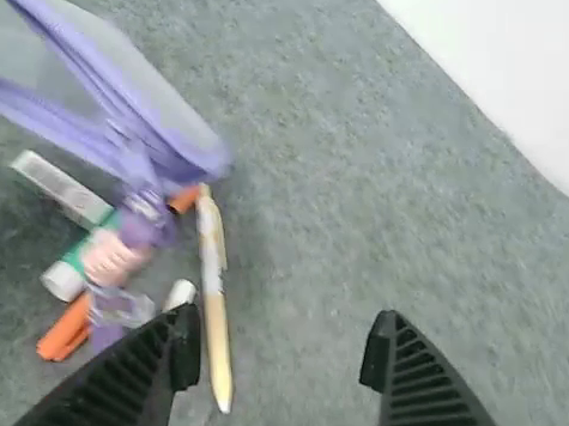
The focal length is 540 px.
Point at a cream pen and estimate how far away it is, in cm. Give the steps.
Pixel: (212, 302)
Opposite edges: (208, 188), (221, 412)
Size in the image = sqrt((221 - 208)^2 + (412 - 188)^2) = 224 px
Real size: about 14.2 cm
Depth = focal length * real size / size in the image = 540 * 14.2 / 224 = 34.2 cm
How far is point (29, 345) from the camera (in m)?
0.28
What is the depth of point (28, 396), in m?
0.28
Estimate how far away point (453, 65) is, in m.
0.50
